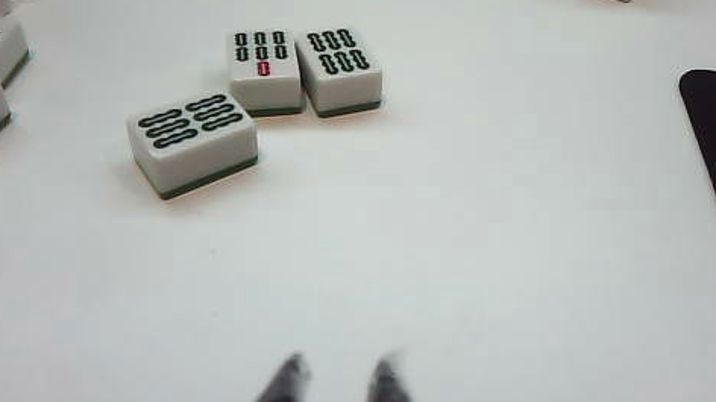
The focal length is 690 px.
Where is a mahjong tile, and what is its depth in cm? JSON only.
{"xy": [190, 143], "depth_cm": 27.2}
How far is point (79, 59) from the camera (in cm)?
35.0
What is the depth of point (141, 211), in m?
0.271
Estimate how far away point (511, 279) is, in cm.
25.7
